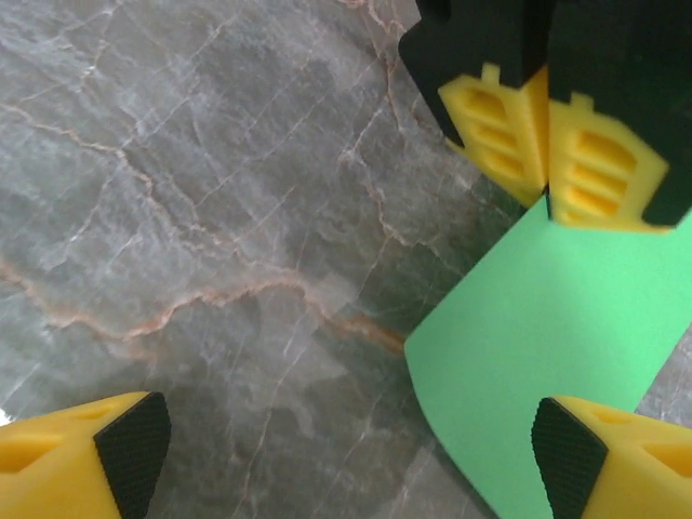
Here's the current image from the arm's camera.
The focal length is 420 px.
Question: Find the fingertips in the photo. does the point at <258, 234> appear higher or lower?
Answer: higher

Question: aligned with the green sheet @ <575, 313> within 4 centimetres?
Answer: nope

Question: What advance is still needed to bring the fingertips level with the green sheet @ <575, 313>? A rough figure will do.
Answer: 4 centimetres

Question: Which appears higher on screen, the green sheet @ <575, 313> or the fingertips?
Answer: the green sheet @ <575, 313>

